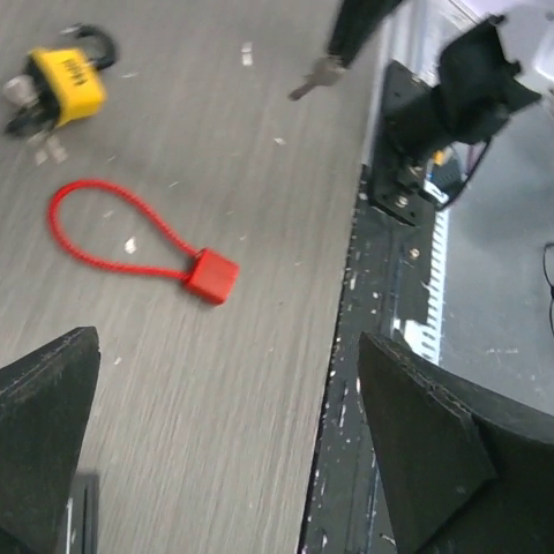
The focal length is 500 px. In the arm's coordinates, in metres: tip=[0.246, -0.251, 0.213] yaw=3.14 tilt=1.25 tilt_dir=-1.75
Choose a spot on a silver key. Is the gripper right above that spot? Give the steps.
Silver key: pixel (326, 74)
Where the gripper would land: (83, 399)
Error right in the picture ≈ 0.071 m
Error up in the picture ≈ 0.150 m
Picture right, in the arm's axes = (cos(yaw), sin(yaw)) = (cos(3.14), sin(3.14)) = (-1.000, 0.002)
Picture up, in the arm's axes = (-sin(yaw), cos(yaw)) = (-0.002, -1.000)
Move = error right × picture right + error up × picture up = 0.071 × (-1.000, 0.002) + 0.150 × (-0.002, -1.000) = (-0.071, -0.150) m
Target = tip + move = (0.246, -0.251) + (-0.071, -0.150) = (0.175, -0.401) m
Length of the move = √((-0.071)² + (-0.150)²) = 0.166 m
Lined up (within 0.02 m)? 0.166 ≥ 0.02, so no
